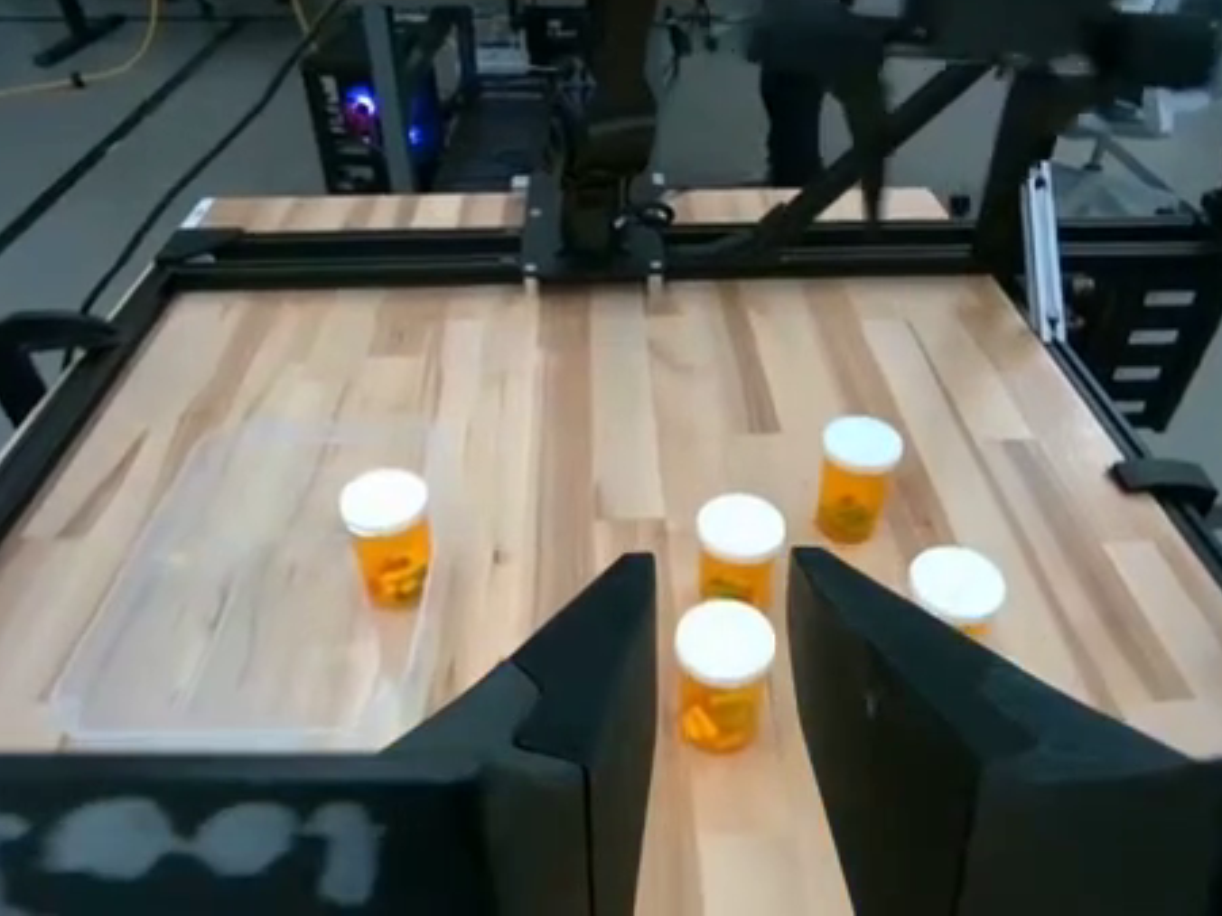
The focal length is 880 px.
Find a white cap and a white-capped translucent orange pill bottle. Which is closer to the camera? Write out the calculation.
White cap: pixel (727, 640), depth: about 39.6 cm
White-capped translucent orange pill bottle: pixel (383, 500), depth: about 45.7 cm
Depths: 39.6 < 45.7
Answer: white cap
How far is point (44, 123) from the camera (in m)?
3.39
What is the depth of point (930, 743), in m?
0.07
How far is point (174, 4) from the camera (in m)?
4.60
